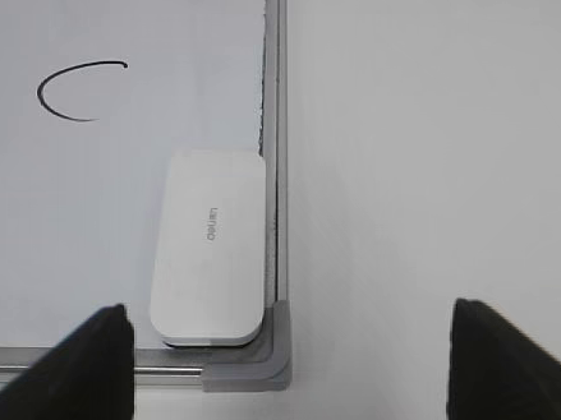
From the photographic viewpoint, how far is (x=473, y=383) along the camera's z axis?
0.108m

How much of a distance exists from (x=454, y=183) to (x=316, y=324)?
14.6 centimetres

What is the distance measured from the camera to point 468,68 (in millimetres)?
496

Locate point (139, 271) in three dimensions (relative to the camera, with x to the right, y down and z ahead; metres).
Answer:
(-0.082, 0.036, 0.368)

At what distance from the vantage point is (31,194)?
40.1 centimetres

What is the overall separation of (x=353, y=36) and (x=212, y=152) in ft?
0.603

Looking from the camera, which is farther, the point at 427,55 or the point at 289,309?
the point at 427,55

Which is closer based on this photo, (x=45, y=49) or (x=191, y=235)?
(x=191, y=235)

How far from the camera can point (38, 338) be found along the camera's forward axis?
34.1 cm

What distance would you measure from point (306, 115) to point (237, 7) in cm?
13.4

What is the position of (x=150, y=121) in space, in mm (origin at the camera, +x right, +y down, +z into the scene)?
(-91, -62, 443)

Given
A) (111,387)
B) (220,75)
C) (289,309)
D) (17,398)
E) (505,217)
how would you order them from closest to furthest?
1. (17,398)
2. (111,387)
3. (289,309)
4. (505,217)
5. (220,75)

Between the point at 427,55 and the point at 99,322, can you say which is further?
the point at 427,55

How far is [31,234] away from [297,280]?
0.532ft

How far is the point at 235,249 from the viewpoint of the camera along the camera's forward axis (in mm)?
355

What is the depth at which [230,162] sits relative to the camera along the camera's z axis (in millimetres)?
398

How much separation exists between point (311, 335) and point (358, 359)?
0.029 meters

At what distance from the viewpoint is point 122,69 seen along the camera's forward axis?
47.5cm

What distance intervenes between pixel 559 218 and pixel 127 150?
29.0 cm

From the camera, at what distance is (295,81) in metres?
0.480

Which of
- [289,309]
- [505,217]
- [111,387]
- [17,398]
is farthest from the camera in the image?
[505,217]

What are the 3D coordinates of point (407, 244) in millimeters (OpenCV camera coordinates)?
(80, 22, 392)

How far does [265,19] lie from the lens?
51.9 centimetres
